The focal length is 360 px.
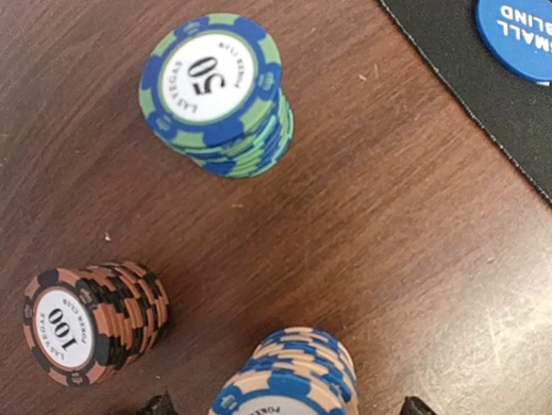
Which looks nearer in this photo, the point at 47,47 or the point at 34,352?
the point at 34,352

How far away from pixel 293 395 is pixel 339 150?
0.08m

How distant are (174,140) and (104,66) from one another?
9.3 cm

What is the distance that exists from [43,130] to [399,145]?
16.4 centimetres

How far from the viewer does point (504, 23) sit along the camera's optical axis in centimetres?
11.4

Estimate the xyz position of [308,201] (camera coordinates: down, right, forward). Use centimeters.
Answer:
(-0.2, 1.2, 12.8)

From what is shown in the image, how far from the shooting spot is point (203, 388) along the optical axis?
0.13 metres

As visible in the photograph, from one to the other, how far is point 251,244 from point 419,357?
76 mm

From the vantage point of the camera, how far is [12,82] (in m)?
0.16

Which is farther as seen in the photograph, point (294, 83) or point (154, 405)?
point (294, 83)

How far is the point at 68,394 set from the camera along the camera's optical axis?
0.14 metres

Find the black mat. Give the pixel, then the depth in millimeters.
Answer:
(486, 116), 117 millimeters

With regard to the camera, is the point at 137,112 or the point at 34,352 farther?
the point at 137,112

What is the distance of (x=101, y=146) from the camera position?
0.472ft

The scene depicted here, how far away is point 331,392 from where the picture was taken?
0.08m

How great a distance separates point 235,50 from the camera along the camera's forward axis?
8.9 centimetres

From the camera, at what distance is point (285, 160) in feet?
0.43

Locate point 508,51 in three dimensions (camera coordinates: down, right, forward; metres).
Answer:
(-0.064, 0.092, 0.113)

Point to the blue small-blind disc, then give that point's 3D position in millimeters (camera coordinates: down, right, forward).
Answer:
(524, 31), at (-75, 102, 112)
